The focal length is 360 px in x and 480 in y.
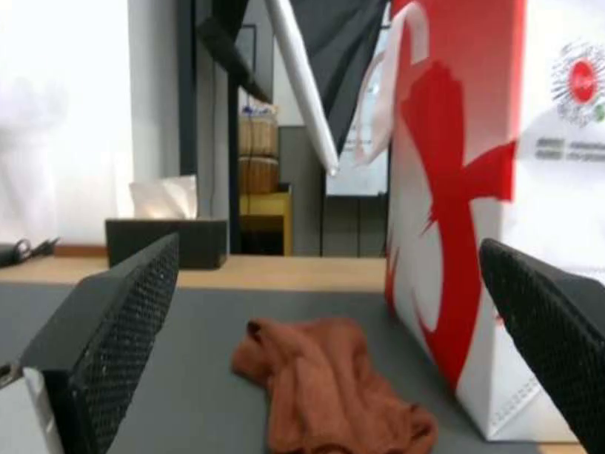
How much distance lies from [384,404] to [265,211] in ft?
6.717

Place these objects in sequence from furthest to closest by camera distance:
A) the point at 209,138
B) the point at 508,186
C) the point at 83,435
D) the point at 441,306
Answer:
1. the point at 209,138
2. the point at 441,306
3. the point at 508,186
4. the point at 83,435

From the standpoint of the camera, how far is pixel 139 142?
0.924 m

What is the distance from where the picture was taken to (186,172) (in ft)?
3.305

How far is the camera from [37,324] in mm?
478

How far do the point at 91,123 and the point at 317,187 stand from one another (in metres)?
1.921

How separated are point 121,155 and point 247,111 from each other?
1.447 meters

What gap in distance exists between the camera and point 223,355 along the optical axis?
1.346ft

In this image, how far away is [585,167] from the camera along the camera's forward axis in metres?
0.258

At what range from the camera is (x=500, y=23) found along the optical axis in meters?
0.255

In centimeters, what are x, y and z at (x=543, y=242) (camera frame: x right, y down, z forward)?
(17.3, 0.8, 26.0)

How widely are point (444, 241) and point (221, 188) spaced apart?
3.431 feet

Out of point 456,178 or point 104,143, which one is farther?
point 104,143

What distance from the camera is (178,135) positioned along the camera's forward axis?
1.097 m

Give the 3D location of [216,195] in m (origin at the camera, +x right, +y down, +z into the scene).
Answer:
(-0.293, -0.081, 1.228)

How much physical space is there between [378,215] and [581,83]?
2.484 meters

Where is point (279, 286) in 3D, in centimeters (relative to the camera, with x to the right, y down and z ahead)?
(-4.2, 8.3, 66.6)

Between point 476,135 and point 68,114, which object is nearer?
point 476,135

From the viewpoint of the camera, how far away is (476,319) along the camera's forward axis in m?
0.286

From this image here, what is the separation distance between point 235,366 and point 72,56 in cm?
82.7

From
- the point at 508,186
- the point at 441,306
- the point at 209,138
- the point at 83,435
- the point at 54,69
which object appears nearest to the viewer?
the point at 83,435

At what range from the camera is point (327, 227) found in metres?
2.743

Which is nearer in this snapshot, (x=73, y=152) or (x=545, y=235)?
(x=545, y=235)
